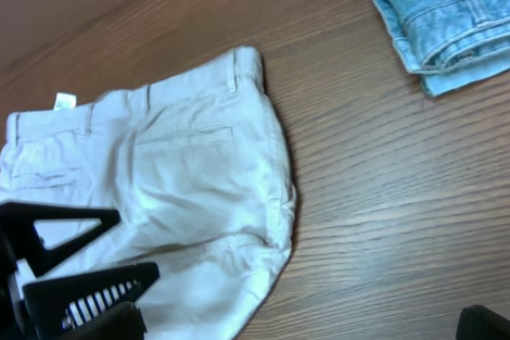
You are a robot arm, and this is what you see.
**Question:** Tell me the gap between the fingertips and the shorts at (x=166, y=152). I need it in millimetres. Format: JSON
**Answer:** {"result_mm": 410}

